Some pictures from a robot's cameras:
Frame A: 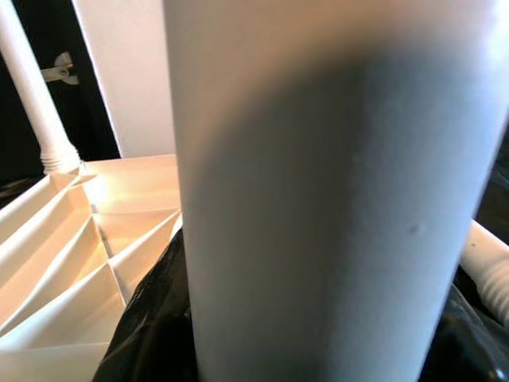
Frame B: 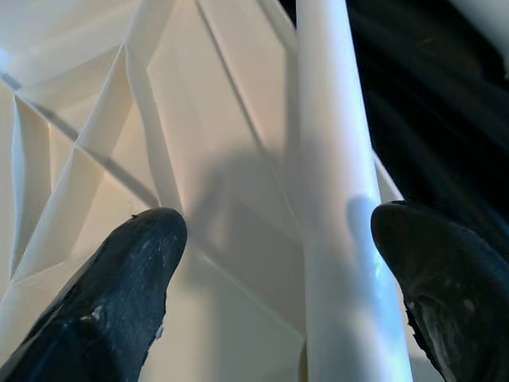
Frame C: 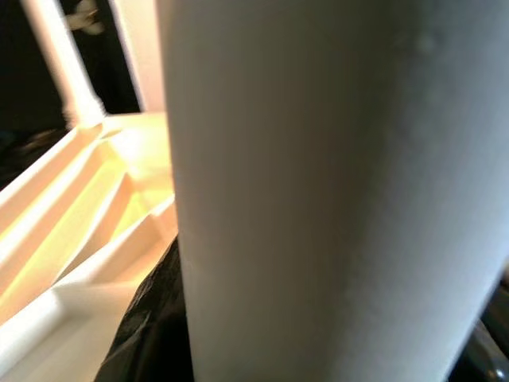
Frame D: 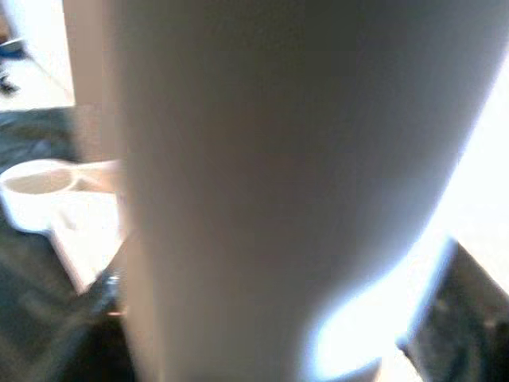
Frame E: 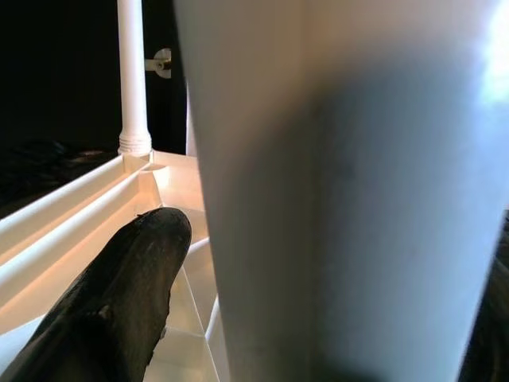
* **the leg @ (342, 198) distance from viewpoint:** 1.6 in.
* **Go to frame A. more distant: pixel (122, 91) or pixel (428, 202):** Pixel (122, 91).
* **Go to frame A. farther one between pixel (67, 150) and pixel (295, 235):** Pixel (67, 150).
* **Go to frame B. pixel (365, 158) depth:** 5.6 in.
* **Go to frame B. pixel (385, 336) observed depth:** 4.1 in.
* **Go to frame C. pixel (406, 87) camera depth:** 1.7 in.
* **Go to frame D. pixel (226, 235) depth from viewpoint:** 2.1 in.
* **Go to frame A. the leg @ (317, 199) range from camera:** 1.9 in.
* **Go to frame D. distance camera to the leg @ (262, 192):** 2.0 in.
